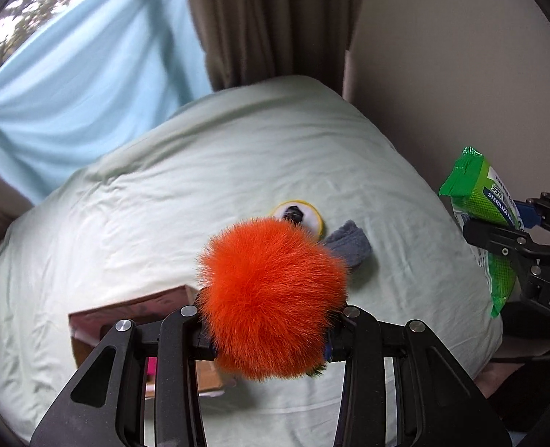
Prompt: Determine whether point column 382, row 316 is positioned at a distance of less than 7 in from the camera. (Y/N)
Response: N

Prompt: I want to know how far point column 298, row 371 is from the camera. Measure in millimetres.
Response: About 66 mm.

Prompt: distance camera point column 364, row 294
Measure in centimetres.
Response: Roughly 37.1 cm from the viewpoint.

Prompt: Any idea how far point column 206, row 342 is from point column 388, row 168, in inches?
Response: approx 22.0 in

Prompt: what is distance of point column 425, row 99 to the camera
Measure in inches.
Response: Roughly 17.9 in.

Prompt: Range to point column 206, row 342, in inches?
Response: Close to 2.7 in.

